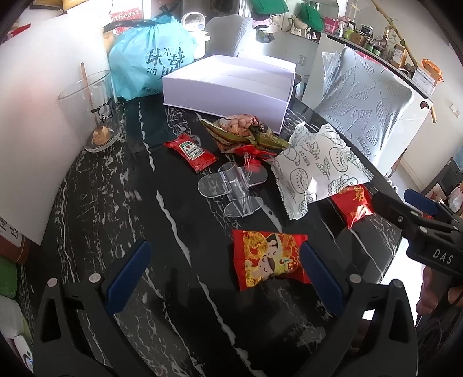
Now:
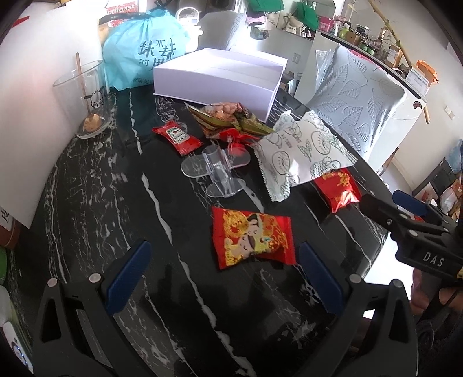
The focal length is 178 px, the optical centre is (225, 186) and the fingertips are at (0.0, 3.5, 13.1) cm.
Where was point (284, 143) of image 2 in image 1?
[302, 160]
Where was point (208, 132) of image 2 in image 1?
[223, 147]
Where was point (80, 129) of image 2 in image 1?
[88, 142]
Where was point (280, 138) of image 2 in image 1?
[298, 154]
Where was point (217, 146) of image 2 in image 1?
[233, 163]
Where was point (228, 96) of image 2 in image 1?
[241, 106]
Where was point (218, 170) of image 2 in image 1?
[235, 188]
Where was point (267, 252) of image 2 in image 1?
[286, 273]
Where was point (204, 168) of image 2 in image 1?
[221, 186]
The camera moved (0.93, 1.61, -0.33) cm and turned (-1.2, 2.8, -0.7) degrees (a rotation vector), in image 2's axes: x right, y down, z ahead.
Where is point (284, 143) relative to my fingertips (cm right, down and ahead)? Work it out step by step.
Same point in image 1: (302, 160)
Lens distortion: small
With the camera's turn undone = (302, 160) rotated by (1.2, -2.8, 0.7) degrees = (292, 158)
Shift in y = 158 - 143 = 15 px
Pixels from centre = 158 - 186 = -28 px
Depth = (focal length * move down - pixels from centre * move ahead) / shift = (178 * 1.61 - (-28) * (-0.33)) / 15 = (286.58 - 9.24) / 15 = 277.34 / 15 = 18.5 cm
Right of the camera: about 6.5 cm
Down from the camera: about -4.7 cm
Offset = (right, down, depth) - fingertips = (6.5, -4.7, 18.5) - (0.0, 3.5, 13.1) = (6.5, -8.2, 5.4) cm
Between the fingers? no
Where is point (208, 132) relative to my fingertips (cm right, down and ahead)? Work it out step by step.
Same point in image 1: (223, 147)
Lens distortion: too large to triangulate
Estimated depth: about 22.3 cm
Right of the camera: about -2.3 cm
Down from the camera: about -6.9 cm
Offset = (right, down, depth) - fingertips = (-2.3, -6.9, 22.3) - (0.0, 3.5, 13.1) = (-2.3, -10.4, 9.2) cm
Between the fingers? no
